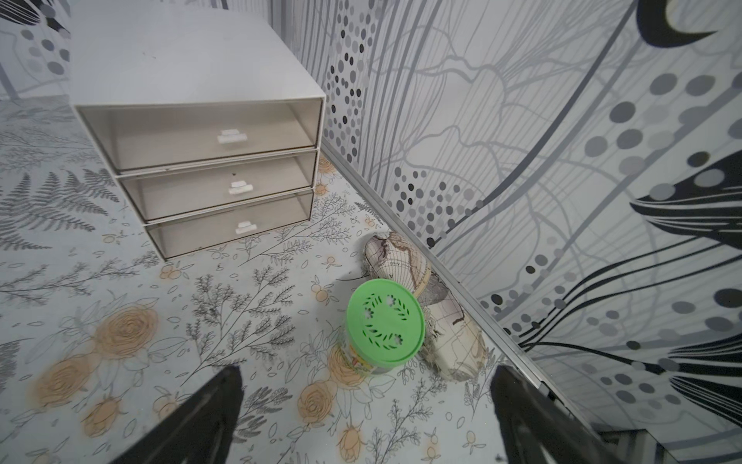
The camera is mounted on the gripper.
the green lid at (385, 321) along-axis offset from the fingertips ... 0.10 m.
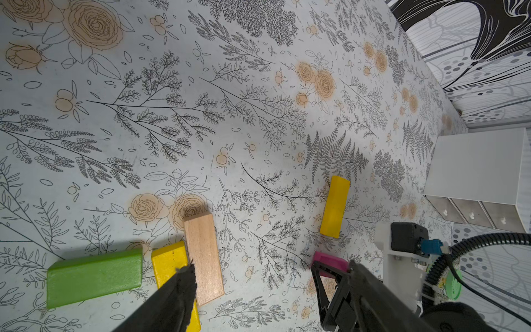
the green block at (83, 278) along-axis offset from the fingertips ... 0.04 m.
